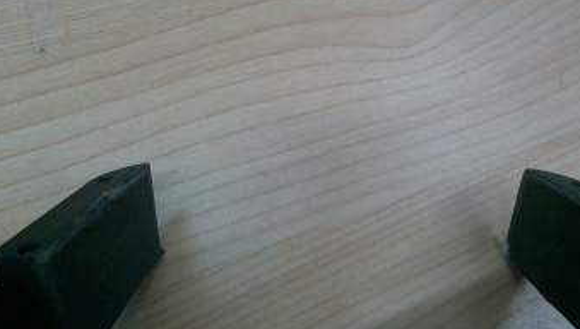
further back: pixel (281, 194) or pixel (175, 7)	Pixel (175, 7).
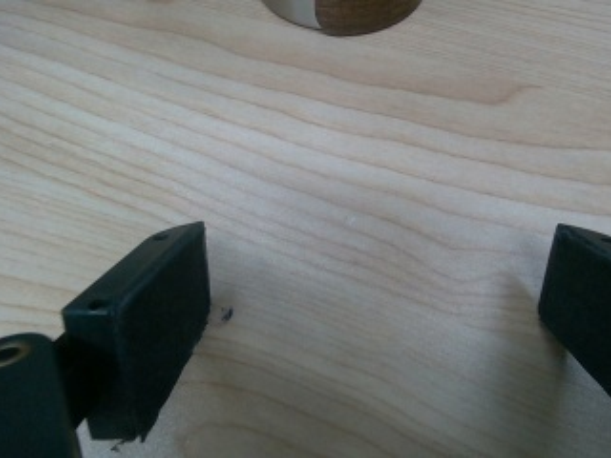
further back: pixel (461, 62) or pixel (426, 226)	Pixel (461, 62).
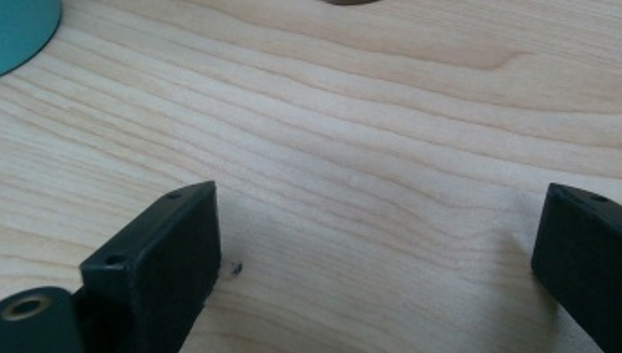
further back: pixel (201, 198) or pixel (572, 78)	Pixel (572, 78).
